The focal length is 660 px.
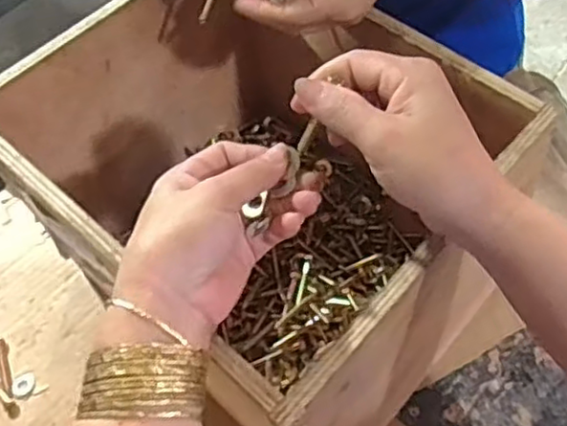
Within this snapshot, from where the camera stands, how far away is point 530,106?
1.377 feet

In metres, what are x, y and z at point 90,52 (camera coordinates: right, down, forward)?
(-0.149, -0.126, 0.528)

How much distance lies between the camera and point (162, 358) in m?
0.305

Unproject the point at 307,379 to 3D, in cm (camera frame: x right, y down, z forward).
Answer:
(1.3, 8.4, 34.6)

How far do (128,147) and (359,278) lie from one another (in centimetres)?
23.9

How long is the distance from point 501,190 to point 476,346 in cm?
30.3

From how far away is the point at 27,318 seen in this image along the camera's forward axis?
663mm

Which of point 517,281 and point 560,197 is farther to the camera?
point 560,197

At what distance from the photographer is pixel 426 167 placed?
0.308 metres

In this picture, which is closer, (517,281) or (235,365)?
(517,281)

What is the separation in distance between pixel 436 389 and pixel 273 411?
275 millimetres

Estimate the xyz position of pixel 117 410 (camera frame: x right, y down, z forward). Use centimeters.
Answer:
(-6.9, 8.2, 29.7)

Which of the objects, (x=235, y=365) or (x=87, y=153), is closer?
(x=235, y=365)

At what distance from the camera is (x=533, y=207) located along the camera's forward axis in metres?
0.312

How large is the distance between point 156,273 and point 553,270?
0.616 feet

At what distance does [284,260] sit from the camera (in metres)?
0.581

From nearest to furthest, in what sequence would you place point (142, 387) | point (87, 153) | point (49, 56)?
1. point (142, 387)
2. point (49, 56)
3. point (87, 153)

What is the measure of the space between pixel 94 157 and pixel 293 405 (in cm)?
33.3

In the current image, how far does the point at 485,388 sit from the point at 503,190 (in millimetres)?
307

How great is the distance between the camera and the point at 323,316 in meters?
0.537

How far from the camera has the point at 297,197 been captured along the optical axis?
36.1 cm

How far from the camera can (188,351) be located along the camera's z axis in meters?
0.314

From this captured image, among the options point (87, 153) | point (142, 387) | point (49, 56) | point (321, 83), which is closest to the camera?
point (142, 387)
